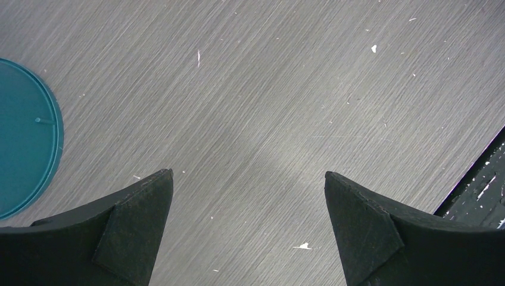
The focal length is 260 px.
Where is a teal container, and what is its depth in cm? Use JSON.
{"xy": [30, 113], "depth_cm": 34.6}
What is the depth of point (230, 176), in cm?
34.7
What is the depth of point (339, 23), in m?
0.351
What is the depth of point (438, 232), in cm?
5.9
